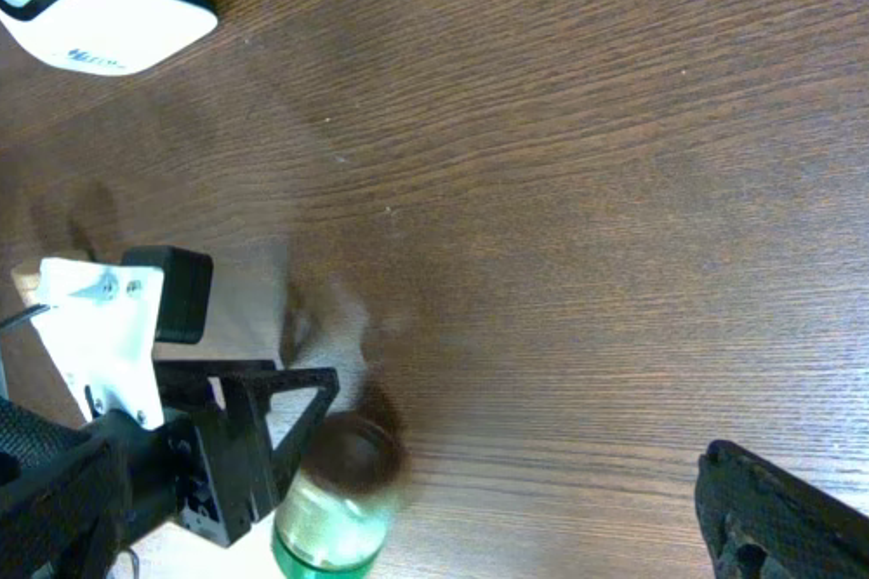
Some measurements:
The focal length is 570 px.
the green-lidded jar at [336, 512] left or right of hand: Left
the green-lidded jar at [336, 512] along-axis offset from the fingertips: 15 cm
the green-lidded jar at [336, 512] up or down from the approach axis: Down
